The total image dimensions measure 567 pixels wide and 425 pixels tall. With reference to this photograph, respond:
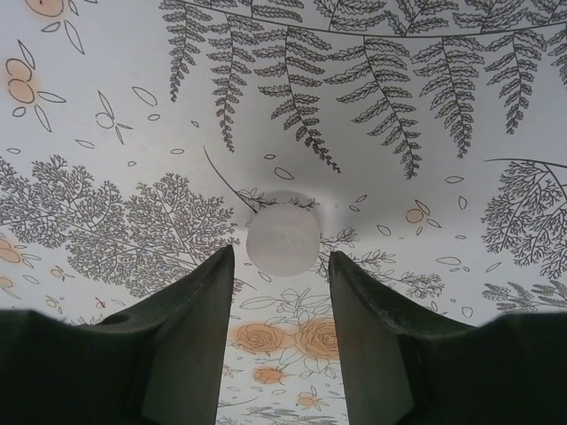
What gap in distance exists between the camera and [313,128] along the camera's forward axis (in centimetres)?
13.1

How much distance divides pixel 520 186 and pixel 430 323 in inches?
3.88

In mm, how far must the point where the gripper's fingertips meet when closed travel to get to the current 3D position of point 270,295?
42

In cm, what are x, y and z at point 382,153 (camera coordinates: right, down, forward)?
(3.7, -2.2, 13.4)

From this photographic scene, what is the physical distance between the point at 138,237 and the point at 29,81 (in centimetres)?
7.6

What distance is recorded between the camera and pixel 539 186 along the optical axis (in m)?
0.14

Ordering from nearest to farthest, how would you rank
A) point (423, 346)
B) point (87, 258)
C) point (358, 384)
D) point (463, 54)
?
point (423, 346)
point (358, 384)
point (463, 54)
point (87, 258)

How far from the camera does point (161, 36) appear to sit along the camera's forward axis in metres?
0.12

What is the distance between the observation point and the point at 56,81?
0.13m

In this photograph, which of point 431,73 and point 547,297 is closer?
point 431,73

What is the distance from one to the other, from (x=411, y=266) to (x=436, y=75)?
8.7 cm

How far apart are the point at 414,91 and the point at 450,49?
0.02 metres

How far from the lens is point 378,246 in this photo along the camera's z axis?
0.16 meters

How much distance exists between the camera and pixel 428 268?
0.541 feet

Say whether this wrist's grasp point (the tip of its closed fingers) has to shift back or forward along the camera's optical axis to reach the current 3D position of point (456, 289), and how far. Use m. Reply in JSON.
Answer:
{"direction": "forward", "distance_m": 0.022}

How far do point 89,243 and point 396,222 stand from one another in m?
0.15

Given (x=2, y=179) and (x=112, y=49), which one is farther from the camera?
(x=2, y=179)

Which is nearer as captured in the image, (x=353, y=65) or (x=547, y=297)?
(x=353, y=65)

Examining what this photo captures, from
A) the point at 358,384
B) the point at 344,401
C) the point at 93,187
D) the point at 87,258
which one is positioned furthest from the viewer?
the point at 344,401

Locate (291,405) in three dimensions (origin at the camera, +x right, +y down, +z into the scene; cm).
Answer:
(0.4, 13.8, 24.5)

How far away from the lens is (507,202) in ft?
0.47

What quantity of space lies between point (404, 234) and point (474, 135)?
0.05m

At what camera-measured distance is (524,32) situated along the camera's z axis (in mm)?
108

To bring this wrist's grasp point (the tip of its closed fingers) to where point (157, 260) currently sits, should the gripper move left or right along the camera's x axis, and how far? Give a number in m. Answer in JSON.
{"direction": "left", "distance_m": 0.063}

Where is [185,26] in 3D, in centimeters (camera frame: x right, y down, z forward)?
(-3.3, -6.1, 11.4)

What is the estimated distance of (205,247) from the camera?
168mm

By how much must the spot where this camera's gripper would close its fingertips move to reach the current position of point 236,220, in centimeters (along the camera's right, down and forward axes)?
(-2.0, -1.5, 0.8)
